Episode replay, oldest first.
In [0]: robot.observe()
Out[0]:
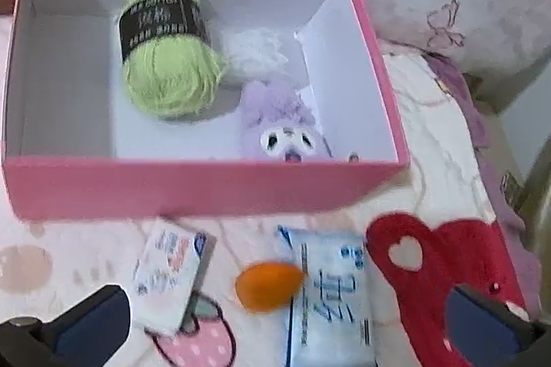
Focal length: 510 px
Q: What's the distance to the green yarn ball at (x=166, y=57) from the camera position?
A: Approx. 14.9 inches.
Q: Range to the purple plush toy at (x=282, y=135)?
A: Approx. 16.9 inches.
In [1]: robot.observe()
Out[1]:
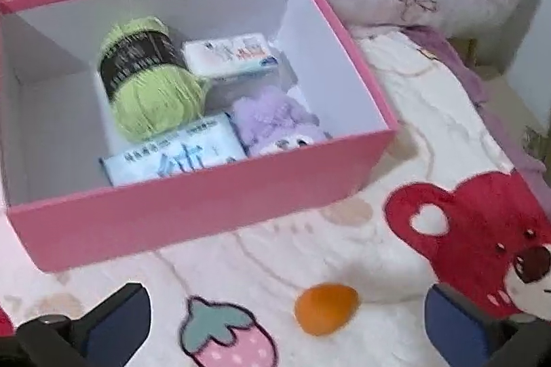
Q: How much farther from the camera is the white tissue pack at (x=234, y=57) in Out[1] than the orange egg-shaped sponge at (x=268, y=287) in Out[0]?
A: 3.0 inches.
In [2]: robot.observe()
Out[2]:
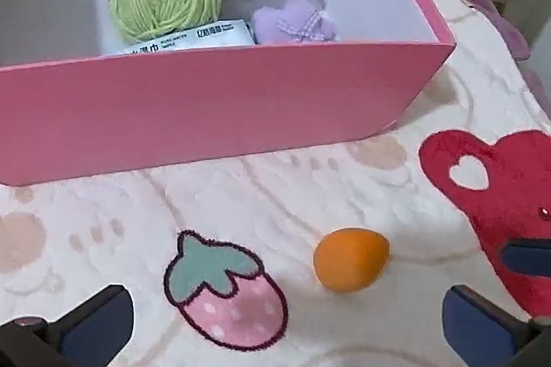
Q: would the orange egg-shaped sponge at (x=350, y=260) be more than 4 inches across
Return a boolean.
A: False
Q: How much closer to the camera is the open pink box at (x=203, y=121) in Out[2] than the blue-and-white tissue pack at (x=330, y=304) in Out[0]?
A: 4.5 inches.
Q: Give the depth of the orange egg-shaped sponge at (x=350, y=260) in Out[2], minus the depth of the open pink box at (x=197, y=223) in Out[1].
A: -3.6 inches.
